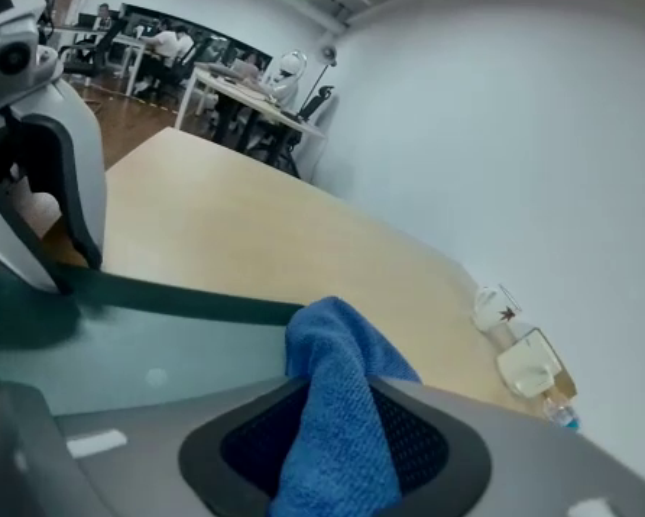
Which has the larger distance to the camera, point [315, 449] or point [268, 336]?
point [268, 336]
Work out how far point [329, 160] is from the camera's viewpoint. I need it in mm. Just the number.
2090
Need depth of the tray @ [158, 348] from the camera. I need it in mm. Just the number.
104
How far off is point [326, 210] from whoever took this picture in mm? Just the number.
379
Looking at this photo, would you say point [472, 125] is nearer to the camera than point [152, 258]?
No.
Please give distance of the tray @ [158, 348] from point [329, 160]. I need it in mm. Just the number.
2244
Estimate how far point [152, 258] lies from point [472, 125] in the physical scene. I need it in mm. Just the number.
1316
